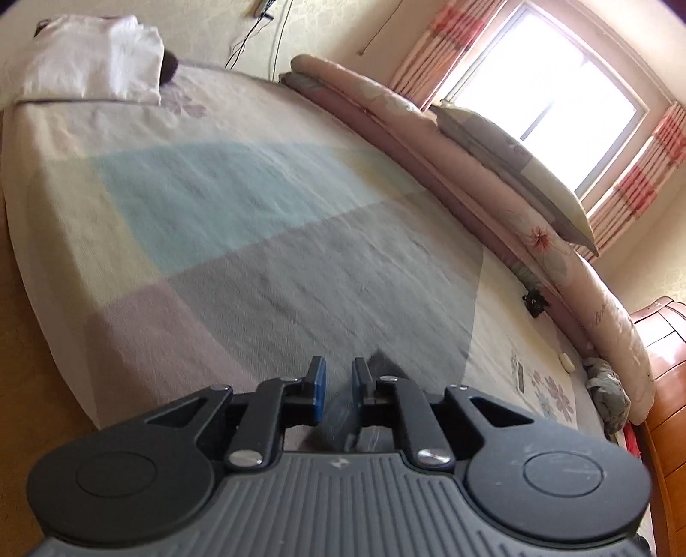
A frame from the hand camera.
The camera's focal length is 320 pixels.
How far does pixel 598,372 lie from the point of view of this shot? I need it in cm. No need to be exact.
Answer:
67
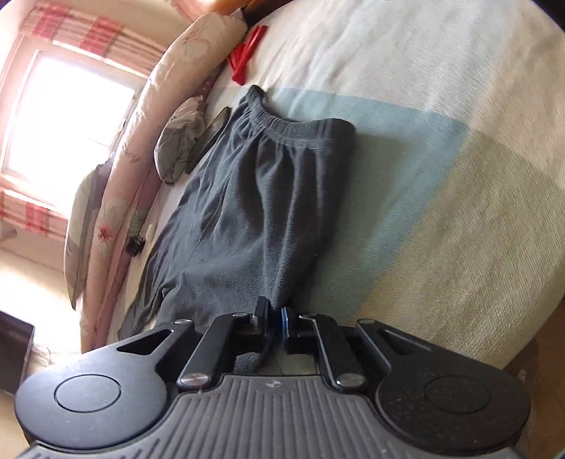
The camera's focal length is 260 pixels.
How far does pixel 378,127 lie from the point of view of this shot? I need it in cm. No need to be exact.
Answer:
14
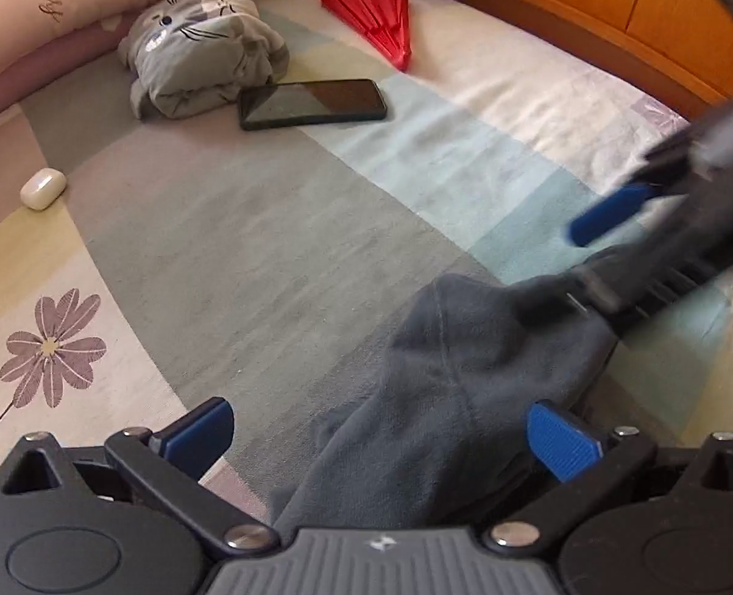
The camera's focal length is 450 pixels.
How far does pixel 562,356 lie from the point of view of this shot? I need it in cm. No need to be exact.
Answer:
23
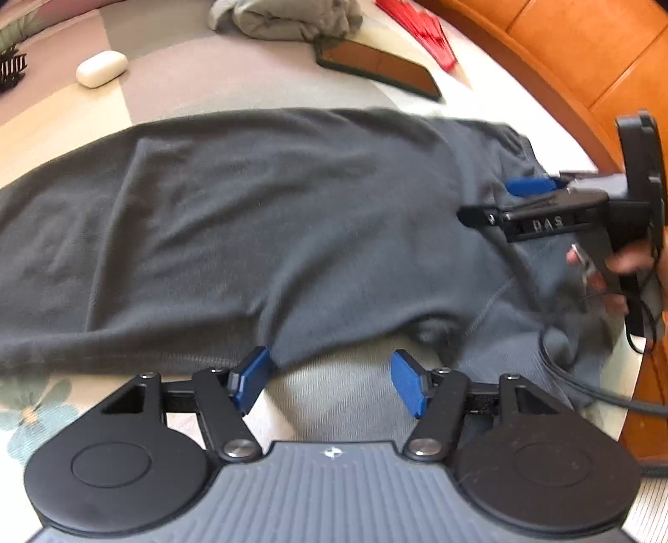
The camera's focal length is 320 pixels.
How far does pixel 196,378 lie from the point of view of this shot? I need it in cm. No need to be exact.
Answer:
9
